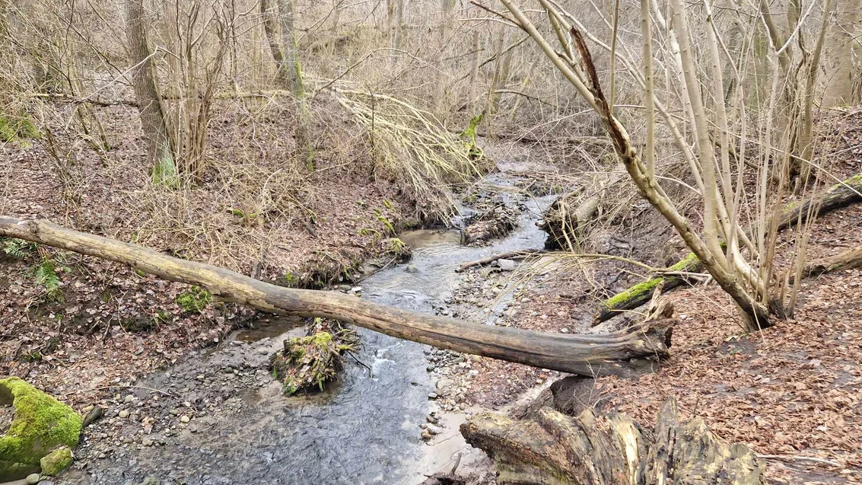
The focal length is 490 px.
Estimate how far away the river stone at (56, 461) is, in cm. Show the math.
Edges: (41, 472), (72, 452)
Real span ≈ 30.6 cm
Span in pixels = √((72 − 41)² + (472 − 452)²) = 37 px
Depth = focal length × real span ÷ span in pixels = 490 × 30.6 ÷ 37 = 405.2 cm
